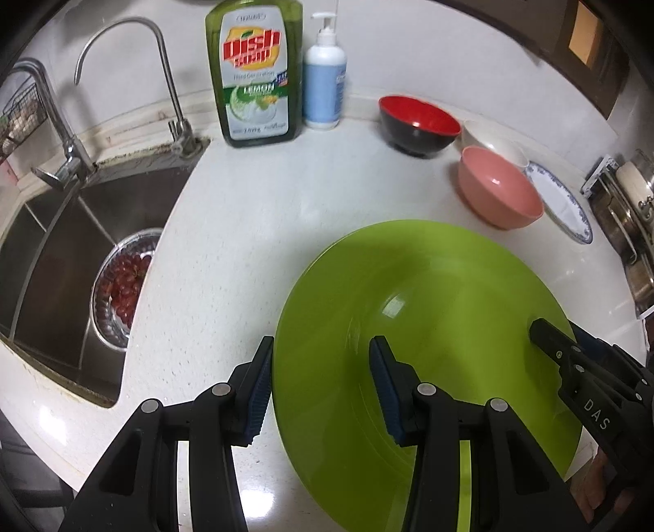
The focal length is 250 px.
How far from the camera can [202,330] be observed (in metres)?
0.179

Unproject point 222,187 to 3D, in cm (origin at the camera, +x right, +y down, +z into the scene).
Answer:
(-11.6, -10.4, 25.8)

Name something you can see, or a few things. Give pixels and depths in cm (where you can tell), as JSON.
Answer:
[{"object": "steel sink", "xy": [81, 230]}, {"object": "big green plate", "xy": [424, 326], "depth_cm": 13.5}]

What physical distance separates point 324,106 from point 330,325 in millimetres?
311

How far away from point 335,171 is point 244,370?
0.833 ft

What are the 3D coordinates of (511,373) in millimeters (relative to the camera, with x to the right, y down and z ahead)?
(121, 61, 120)

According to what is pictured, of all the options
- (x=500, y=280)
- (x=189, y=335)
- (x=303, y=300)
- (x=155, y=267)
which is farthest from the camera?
(x=155, y=267)

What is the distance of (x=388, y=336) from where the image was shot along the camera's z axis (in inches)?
5.11

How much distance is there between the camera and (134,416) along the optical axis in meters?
0.054

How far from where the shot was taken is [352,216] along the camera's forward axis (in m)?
0.244

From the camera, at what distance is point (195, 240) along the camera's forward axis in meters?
0.220

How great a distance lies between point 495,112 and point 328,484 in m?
0.555

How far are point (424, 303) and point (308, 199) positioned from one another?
165 millimetres

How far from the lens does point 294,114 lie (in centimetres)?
27.3

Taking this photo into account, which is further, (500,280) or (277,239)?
(277,239)

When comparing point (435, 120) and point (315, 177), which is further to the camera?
point (435, 120)

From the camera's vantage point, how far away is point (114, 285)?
350mm

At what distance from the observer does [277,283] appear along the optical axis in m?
0.203
